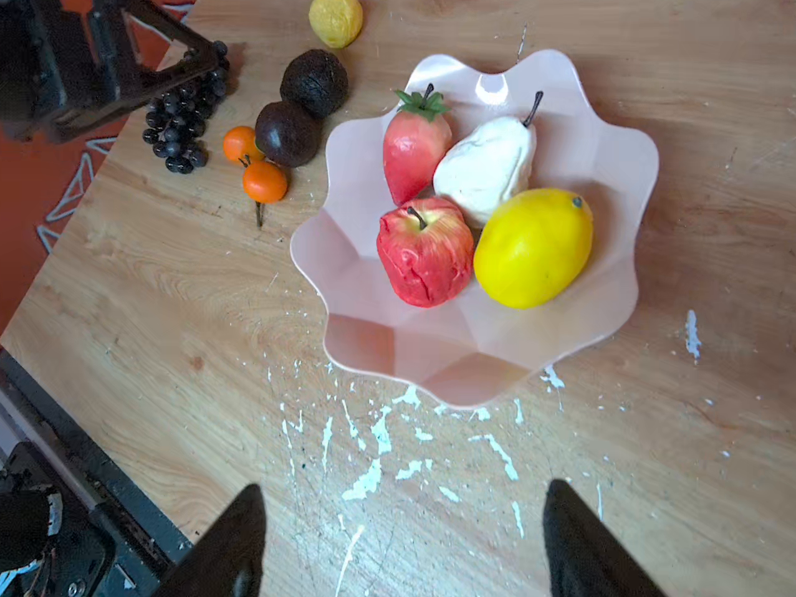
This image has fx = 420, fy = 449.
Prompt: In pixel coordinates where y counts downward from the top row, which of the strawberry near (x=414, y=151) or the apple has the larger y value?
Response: The apple.

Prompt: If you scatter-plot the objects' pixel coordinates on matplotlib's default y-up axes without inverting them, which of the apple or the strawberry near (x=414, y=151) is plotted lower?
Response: The strawberry.

